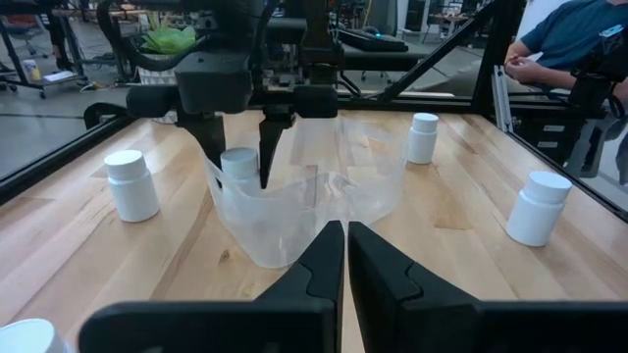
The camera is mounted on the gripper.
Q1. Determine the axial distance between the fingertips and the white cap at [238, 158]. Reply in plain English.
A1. I'd say 20.3 centimeters.

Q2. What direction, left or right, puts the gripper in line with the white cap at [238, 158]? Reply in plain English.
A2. Hmm, left.

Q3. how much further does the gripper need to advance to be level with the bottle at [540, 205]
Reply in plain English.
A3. About 18.8 centimeters, forward only.

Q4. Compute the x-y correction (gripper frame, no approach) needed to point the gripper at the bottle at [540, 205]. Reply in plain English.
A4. Aligning the claw with the bottle at [540, 205] in the tool frame takes 21.0 centimeters to the right and 7.4 centimeters down.

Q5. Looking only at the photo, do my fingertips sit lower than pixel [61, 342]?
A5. No.

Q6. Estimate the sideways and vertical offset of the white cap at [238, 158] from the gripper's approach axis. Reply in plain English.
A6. Move the gripper 8.7 centimeters to the left and 3.1 centimeters down.

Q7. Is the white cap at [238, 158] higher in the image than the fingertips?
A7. Yes.

